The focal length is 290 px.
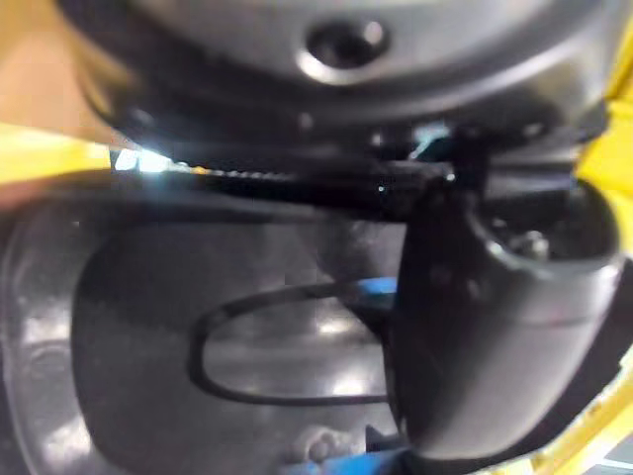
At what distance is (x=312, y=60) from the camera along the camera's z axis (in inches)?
1.59

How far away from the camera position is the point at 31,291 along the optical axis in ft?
0.246

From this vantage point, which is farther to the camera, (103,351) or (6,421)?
(103,351)

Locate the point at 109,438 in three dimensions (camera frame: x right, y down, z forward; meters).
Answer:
(-0.070, 0.058, 0.094)

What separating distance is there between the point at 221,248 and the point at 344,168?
0.135ft

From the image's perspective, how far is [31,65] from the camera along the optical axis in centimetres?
6.8

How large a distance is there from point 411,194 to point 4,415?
11.7 cm

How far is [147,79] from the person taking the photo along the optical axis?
40mm

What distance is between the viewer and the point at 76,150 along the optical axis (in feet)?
0.210

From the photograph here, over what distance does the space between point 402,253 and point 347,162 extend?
0.027 meters

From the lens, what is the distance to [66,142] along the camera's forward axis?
6.4cm

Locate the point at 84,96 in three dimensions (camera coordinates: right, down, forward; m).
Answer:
(-0.042, -0.028, 0.050)

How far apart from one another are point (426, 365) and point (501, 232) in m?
0.037

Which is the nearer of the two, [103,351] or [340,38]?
[340,38]

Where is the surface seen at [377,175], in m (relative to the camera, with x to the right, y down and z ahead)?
(0.011, -0.019, 0.069)

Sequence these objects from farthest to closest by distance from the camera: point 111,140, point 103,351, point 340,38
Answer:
point 103,351
point 111,140
point 340,38

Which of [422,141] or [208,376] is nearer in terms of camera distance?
[422,141]

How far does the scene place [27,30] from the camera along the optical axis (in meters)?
0.061

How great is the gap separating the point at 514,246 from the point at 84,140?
0.088 metres

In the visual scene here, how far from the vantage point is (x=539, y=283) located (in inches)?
1.70

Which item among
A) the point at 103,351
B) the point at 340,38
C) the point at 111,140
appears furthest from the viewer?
the point at 103,351

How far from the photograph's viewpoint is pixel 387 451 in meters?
0.105

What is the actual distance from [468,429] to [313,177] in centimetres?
6.9
